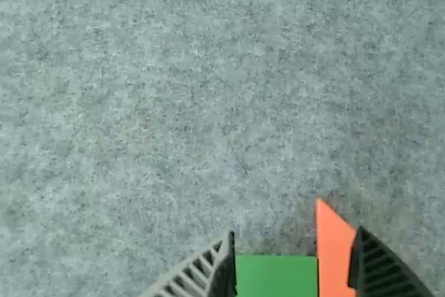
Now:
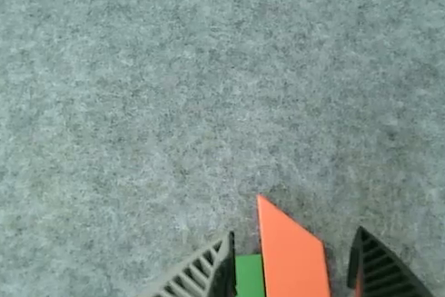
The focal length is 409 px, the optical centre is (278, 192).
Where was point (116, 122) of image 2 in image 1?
[184, 110]
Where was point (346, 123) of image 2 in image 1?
[408, 137]
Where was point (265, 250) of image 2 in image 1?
[320, 252]
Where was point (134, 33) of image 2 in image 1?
[208, 24]
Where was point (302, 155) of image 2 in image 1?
[362, 164]
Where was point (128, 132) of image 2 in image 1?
[194, 121]
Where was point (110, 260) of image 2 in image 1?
[168, 245]
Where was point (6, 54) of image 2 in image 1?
[82, 31]
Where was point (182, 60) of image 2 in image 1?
[251, 56]
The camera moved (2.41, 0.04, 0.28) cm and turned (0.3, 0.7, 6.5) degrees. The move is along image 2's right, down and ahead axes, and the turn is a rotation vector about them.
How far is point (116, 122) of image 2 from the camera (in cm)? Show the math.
Match in image 1: (184, 110)
Lens distortion: small
Corrected for the turn = (184, 110) rotated by (-0.3, -0.7, -6.5) degrees = (170, 123)
Shift in x = 170 - 116 = 54 px
Pixels from centre = 170 - 278 = -108 px
Depth = (focal length * move right - pixels from centre * move ahead) / shift = (409 * 2.41 - (-108) * 0.28) / 54 = (985.69 - (-30.24)) / 54 = 1015.93 / 54 = 18.8 cm
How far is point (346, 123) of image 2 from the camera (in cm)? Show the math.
Match in image 1: (408, 137)
Lens distortion: small
Corrected for the turn = (408, 137) rotated by (-0.3, -0.7, -6.5) degrees = (396, 125)
Shift in x = 396 - 346 = 50 px
Pixels from centre = 396 - 278 = 118 px
Depth = (focal length * move right - pixels from centre * move ahead) / shift = (409 * 2.41 - 118 * 0.28) / 50 = (985.69 - 33.04) / 50 = 952.65 / 50 = 19.1 cm
